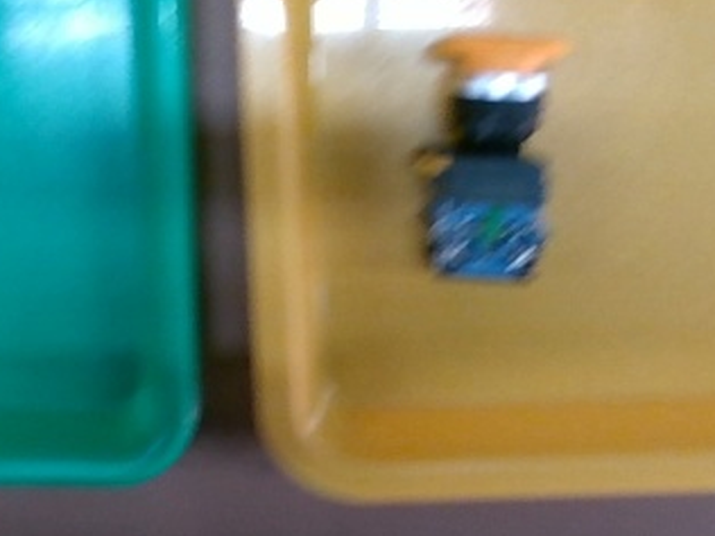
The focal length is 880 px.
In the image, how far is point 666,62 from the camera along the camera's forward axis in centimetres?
31.4

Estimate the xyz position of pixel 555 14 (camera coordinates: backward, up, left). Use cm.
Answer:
(-30.7, 8.5, -6.5)

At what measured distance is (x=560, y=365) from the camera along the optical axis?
335mm

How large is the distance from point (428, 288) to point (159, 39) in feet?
0.423

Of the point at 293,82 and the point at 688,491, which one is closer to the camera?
the point at 293,82

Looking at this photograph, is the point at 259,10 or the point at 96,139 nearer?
the point at 259,10

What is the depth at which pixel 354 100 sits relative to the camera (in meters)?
0.305

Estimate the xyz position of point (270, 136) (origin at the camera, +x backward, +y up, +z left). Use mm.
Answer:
(-280, 42, 28)

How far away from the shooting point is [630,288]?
331 millimetres

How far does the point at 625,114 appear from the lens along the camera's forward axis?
31.7cm

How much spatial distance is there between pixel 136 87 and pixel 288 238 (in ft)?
0.243

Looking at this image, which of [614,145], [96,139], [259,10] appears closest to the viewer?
[259,10]

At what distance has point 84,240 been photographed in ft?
1.003

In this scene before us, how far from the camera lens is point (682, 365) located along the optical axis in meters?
0.340

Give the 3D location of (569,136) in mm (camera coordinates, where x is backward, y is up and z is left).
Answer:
(-317, 46, -72)

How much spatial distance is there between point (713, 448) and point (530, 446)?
0.063 meters

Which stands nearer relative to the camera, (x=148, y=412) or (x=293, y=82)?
(x=293, y=82)

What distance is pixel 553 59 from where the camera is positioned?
29.8 centimetres

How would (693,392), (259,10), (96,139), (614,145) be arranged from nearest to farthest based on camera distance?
1. (259,10)
2. (96,139)
3. (614,145)
4. (693,392)

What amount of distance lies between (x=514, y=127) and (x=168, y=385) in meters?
0.145

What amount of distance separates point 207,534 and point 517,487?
0.384 ft

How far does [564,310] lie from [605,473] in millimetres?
58

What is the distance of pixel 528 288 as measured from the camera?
0.328m
